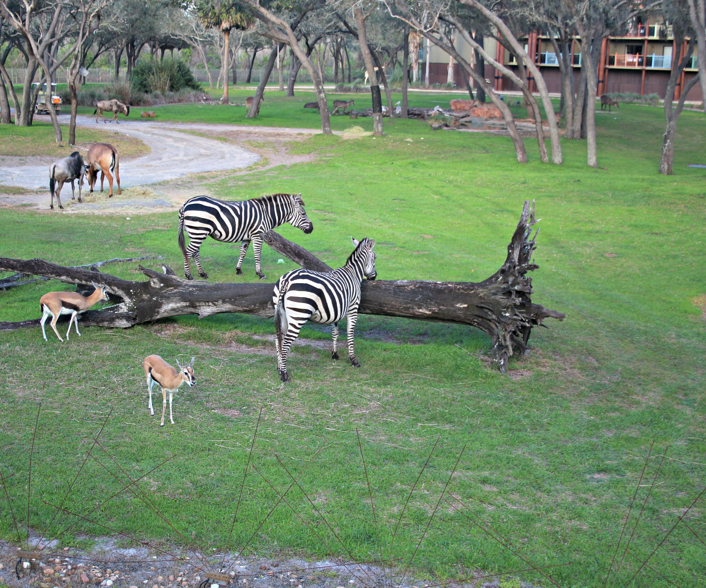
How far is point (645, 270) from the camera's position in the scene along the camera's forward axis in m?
13.9

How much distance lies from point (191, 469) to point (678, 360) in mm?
7258

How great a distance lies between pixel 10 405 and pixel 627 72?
216 ft

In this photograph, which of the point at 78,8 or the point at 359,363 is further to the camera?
the point at 78,8

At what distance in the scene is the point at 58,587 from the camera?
4.30 meters

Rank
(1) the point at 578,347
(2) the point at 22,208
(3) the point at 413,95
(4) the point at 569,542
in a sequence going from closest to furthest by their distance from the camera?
1. (4) the point at 569,542
2. (1) the point at 578,347
3. (2) the point at 22,208
4. (3) the point at 413,95

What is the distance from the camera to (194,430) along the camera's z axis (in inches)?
259

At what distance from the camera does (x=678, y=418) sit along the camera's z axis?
7.58 metres

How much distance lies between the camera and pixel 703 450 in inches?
268

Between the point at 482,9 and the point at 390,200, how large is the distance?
7.60 meters

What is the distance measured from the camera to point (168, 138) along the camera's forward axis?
3161 centimetres

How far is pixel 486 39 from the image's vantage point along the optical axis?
6762 centimetres

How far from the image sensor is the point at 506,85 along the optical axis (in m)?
66.8

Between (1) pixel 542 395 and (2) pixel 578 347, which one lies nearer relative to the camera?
(1) pixel 542 395

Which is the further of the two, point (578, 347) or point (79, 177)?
point (79, 177)

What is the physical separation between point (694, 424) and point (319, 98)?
27.5m

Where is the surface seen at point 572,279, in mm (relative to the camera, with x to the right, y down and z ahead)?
(4570, -312, 13297)

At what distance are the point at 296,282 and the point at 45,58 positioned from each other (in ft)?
123

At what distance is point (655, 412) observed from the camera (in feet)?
25.3

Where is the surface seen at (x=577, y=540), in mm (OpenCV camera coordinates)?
(1809, 1988, 5141)

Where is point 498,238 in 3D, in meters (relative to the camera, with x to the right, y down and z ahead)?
(3.68, -1.40, 16.16)

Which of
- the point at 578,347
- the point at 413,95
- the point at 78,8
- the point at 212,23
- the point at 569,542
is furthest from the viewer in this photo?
the point at 413,95

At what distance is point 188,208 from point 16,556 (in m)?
7.94
